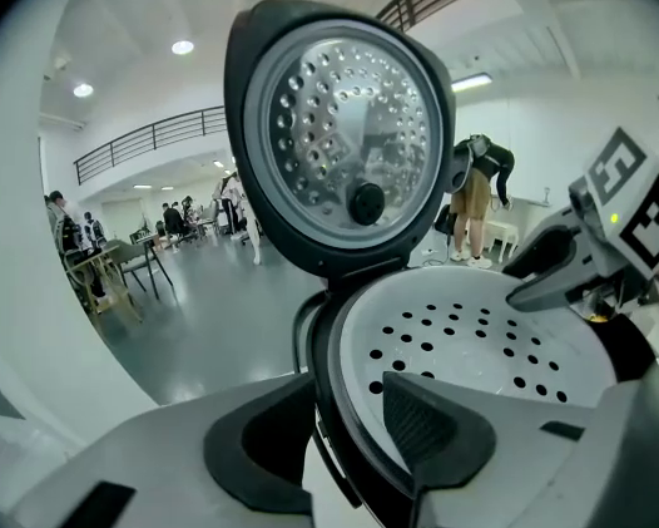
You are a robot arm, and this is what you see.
Prompt: Check whether the distance from the camera to the point at (x=427, y=331) exceeds 300 mm. Write 1 for yes and 0 for no.
Response: 0

Prompt: At what distance from the camera does the point at (x=434, y=330) appear in millimeters?
Response: 164 mm

Prompt: The point at (x=197, y=193) vs the point at (x=402, y=220), which is nearer the lens?
Response: The point at (x=402, y=220)

